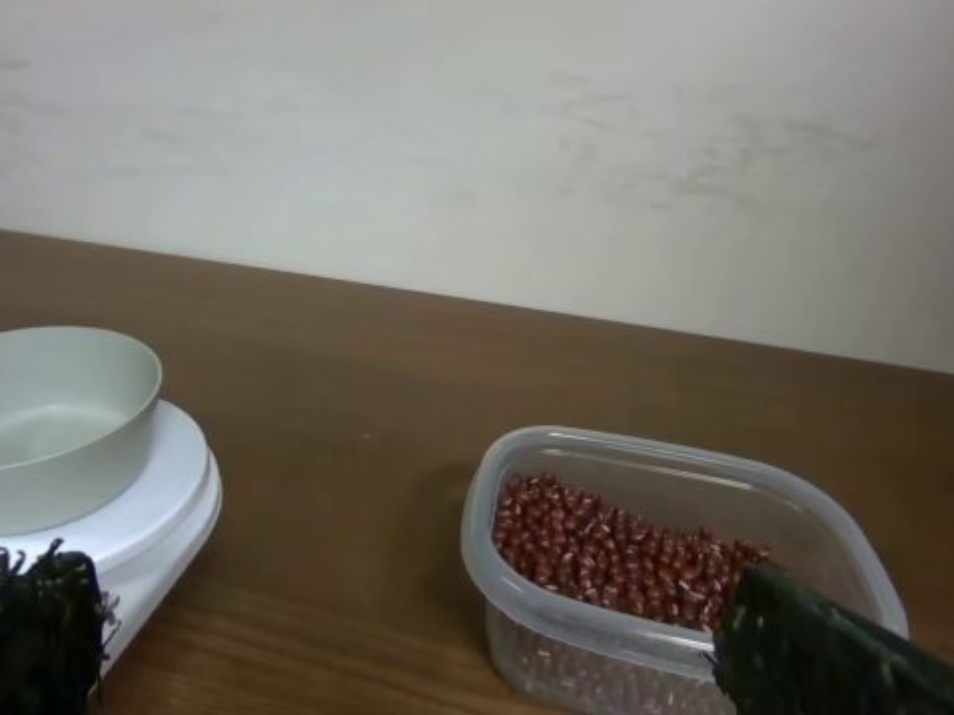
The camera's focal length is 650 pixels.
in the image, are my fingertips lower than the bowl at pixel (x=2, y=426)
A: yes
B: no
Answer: A: yes
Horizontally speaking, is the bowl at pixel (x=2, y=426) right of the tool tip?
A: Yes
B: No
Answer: B: No
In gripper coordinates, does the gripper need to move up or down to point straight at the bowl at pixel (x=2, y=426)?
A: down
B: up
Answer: A: down
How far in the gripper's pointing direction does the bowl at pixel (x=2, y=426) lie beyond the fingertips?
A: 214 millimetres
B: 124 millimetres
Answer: A: 214 millimetres
